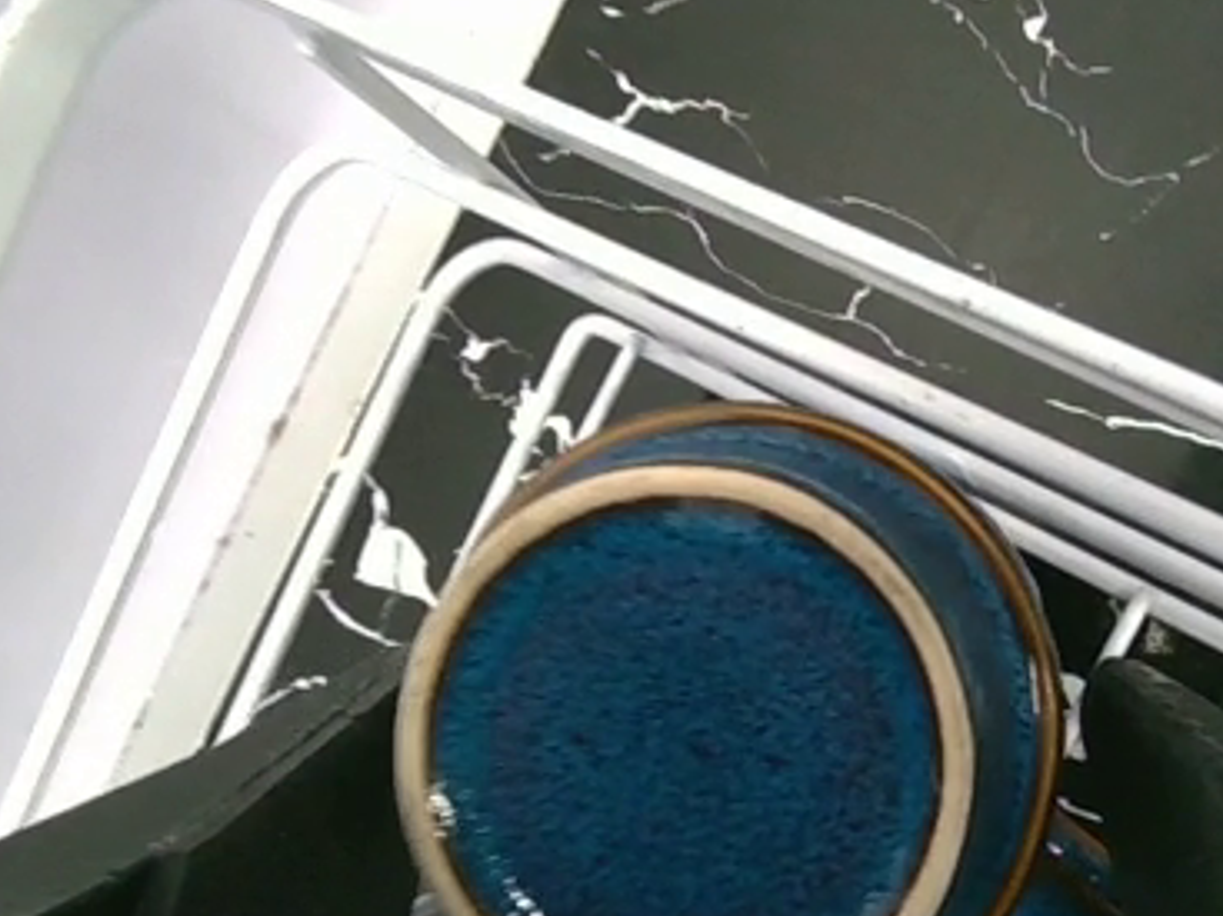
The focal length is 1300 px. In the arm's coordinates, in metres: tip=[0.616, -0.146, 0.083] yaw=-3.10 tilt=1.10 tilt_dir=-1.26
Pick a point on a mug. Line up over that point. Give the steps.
Mug: pixel (734, 694)
Where the gripper would land: (771, 700)
Error right in the image ≈ 0.017 m (measured parallel to the ground, though from here the point appears left of the landing spot)
Error up in the image ≈ -0.002 m
Image right, in the arm's axes = (cos(yaw), sin(yaw)) = (cos(-3.10), sin(-3.10)) = (-0.999, -0.042)
Image up, in the arm's axes = (-sin(yaw), cos(yaw)) = (0.042, -0.999)
Move = error right × image right + error up × image up = 0.017 × (-0.999, -0.042) + (-0.002) × (0.042, -0.999) = (-0.017, 0.001) m
New position = tip + move = (0.616, -0.146) + (-0.017, 0.001) = (0.599, -0.145) m
Length of the move = √((-0.017)² + 0.001²) = 0.017 m
Lined up before moving (within 0.02 m)? 0.017 < 0.02, so yes
